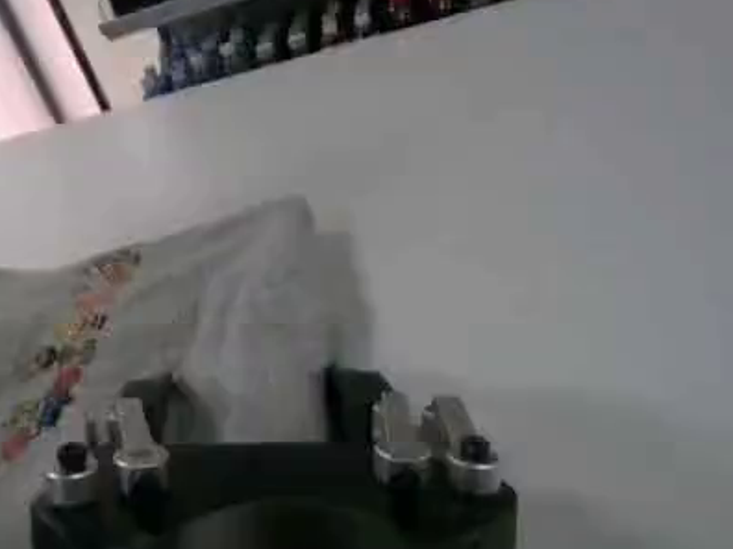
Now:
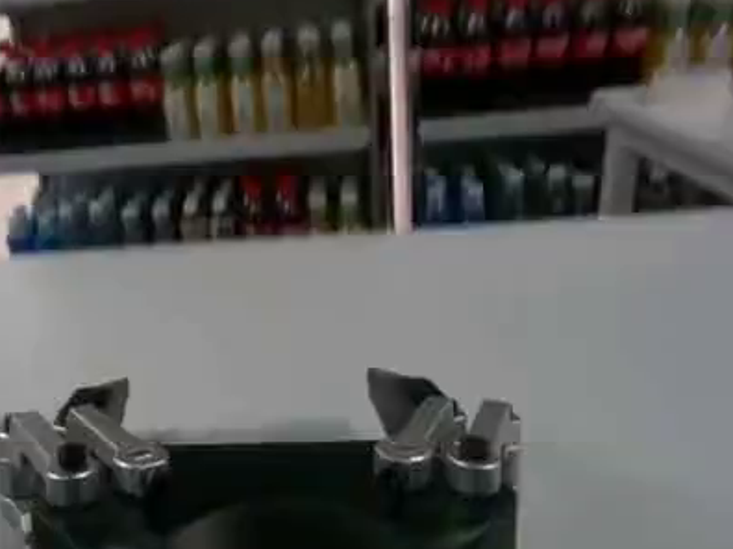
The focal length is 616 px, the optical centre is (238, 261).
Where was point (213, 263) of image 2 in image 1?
[422, 46]
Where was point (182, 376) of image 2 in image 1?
[439, 166]
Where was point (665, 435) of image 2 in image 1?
out of view
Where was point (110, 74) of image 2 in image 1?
out of view
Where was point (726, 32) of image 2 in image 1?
out of view
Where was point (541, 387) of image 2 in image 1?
out of view
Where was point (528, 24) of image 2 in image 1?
out of view
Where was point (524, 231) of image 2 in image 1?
out of view
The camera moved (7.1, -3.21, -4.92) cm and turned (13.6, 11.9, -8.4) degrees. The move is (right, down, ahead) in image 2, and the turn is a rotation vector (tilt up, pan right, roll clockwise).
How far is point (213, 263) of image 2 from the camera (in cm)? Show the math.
Same point in image 1: (422, 46)
Lens distortion: small
With the camera's turn undone = (422, 46) rotated by (-13.6, -11.9, 8.4) degrees = (300, 223)
Shift in x = 300 - 213 = 87 px
Pixels from centre = 300 - 238 = 62 px
Depth = (focal length · move right - pixels from centre · move ahead) / shift = (616 · 7.1 - 62 · (-4.92)) / 87 = (4373.6 - (-305.04)) / 87 = 4678.64 / 87 = 53.8 cm
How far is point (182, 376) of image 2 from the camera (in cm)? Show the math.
Same point in image 1: (439, 166)
Lens distortion: small
With the camera's turn undone = (439, 166) rotated by (-13.6, -11.9, 8.4) degrees = (305, 334)
Shift in x = 305 - 182 = 123 px
Pixels from centre = 305 - 238 = 67 px
Depth = (focal length · move right - pixels from centre · move ahead) / shift = (616 · 7.1 - 67 · (-4.92)) / 123 = (4373.6 - (-329.64)) / 123 = 4703.24 / 123 = 38.2 cm
